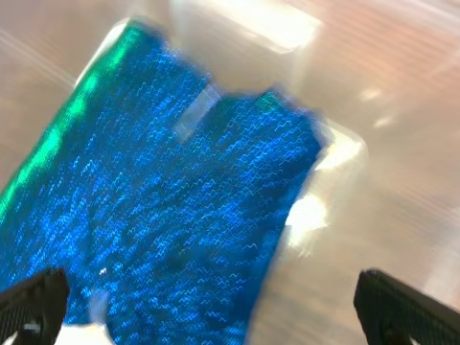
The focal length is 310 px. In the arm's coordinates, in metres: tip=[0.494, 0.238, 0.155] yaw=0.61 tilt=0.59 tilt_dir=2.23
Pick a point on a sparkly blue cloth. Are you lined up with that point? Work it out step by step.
Sparkly blue cloth: at (144, 207)
Where the gripper would land: (216, 250)
Offset right in the image ≈ -0.053 m
Offset up in the image ≈ 0.029 m
Image right, in the arm's axes = (cos(yaw), sin(yaw)) = (cos(0.61), sin(0.61)) = (0.820, 0.573)
Image up, in the arm's axes = (-sin(yaw), cos(yaw)) = (-0.573, 0.820)
Move = offset right * image right + offset up * image up = -0.053 * (0.820, 0.573) + 0.029 * (-0.573, 0.820) = (-0.060, -0.007) m
New position = tip + move = (0.494, 0.238) + (-0.060, -0.007) = (0.434, 0.231) m
Length of the move = sqrt((-0.060)^2 + (-0.007)^2) = 0.060 m
Lined up (within 0.02 m)? 0.060 >= 0.02, so no
